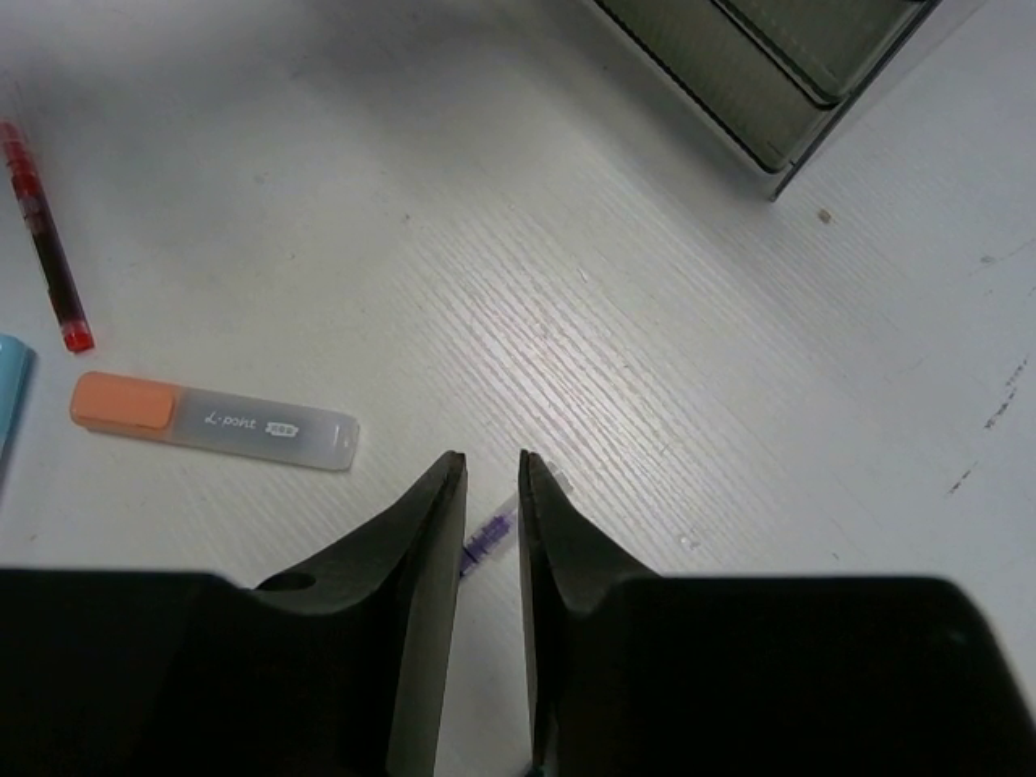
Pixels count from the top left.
How far is the red pen seen at [26, 185] from me, looking through this camera in inches? -> roughly 11.1 inches
Is the marker seen at [123, 405] more than 2 inches wide, edge to edge? (Y/N) -> N
depth of the marker seen at [123, 405]
Answer in inches. -> roughly 10.0 inches
how far apart the red pen seen at [26, 185] and the marker seen at [123, 405]
Answer in inches. -> roughly 4.7 inches
